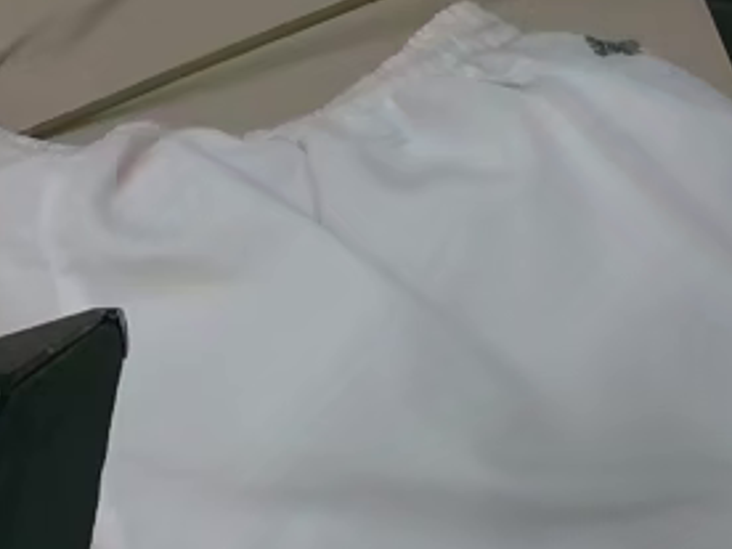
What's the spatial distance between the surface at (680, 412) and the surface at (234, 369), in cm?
I get 10.3 cm.
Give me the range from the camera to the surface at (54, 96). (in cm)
Its depth is about 33.7 cm.
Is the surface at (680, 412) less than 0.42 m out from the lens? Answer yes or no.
Yes
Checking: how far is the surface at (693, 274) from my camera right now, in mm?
Roughly 263 mm from the viewpoint.
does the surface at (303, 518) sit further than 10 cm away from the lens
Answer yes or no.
Yes
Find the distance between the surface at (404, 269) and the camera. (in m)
It's 0.267 m away.
